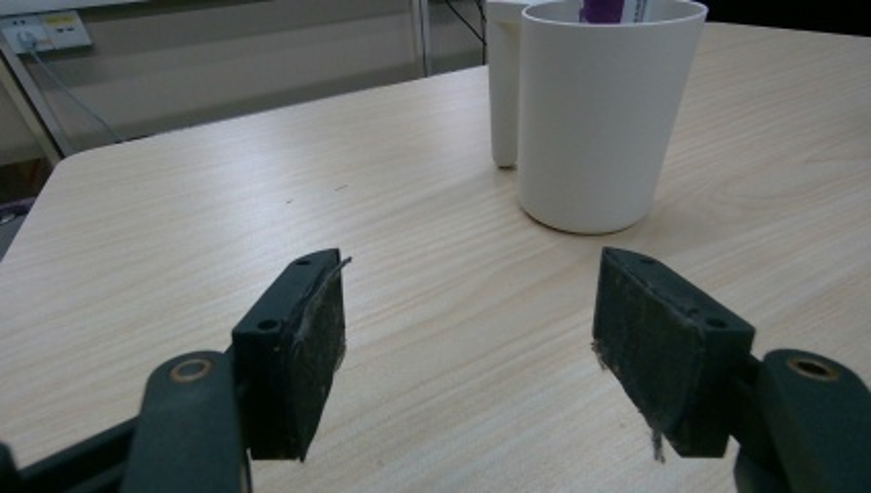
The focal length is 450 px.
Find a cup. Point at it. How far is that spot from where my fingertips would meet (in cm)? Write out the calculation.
Where the fingertips would meet: at (472, 276), depth: about 11.4 cm
Cup: at (602, 72), depth: about 17.1 cm
Ahead = object depth - fingertip depth = 17.1 - 11.4 = 5.7 cm
Right of the fingertips: about 5.5 cm
Down from the fingertips: about -7.5 cm
Straight-line distance = sqrt(ahead^2 + right^2 + down^2) = sqrt(5.7^2 + 5.5^2 + (-7.5)^2) = 10.9 cm
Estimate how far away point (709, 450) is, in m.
0.072
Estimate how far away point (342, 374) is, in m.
0.160
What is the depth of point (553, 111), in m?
0.191
